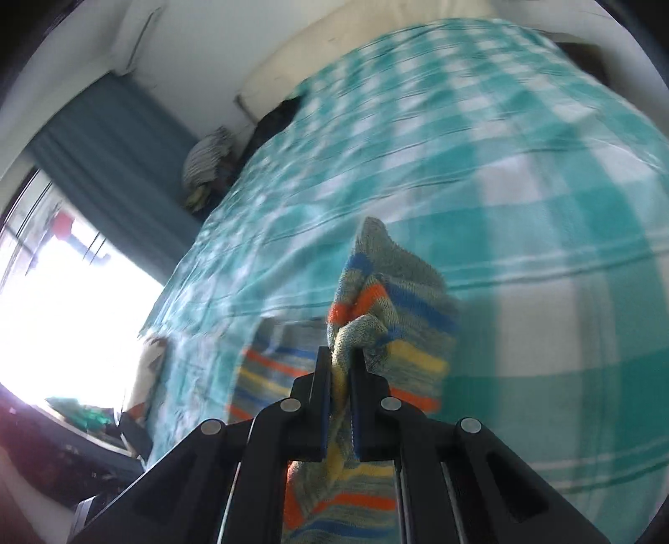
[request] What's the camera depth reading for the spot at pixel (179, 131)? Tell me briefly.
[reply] Its depth is about 182 centimeters.
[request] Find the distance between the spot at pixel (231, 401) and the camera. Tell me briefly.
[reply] 30 centimeters from the camera.
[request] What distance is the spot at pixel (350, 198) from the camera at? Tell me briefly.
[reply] The camera is 41 centimeters from the spot at pixel (350, 198).
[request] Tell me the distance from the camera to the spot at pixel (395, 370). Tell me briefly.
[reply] About 13 centimeters from the camera.
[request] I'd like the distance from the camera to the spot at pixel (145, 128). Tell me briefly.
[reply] I'd say 153 centimeters.
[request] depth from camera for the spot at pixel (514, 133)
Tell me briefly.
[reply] About 26 centimeters from the camera.
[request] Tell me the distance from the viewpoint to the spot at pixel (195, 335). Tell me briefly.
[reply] Its depth is about 50 centimeters.
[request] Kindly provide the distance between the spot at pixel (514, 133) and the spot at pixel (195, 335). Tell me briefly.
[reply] Just about 70 centimeters.
